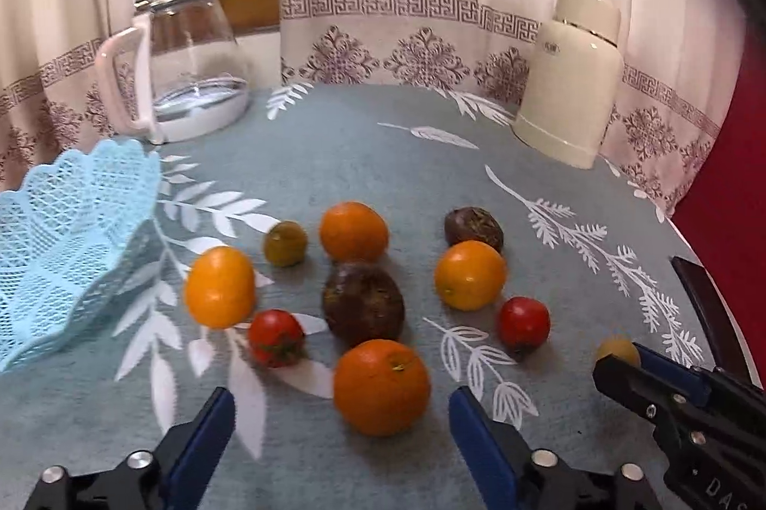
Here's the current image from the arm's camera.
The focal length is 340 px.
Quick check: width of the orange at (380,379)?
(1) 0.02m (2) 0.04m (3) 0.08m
2

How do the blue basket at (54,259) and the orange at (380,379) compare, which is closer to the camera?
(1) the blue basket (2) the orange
2

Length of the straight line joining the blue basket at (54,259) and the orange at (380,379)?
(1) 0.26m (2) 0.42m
1

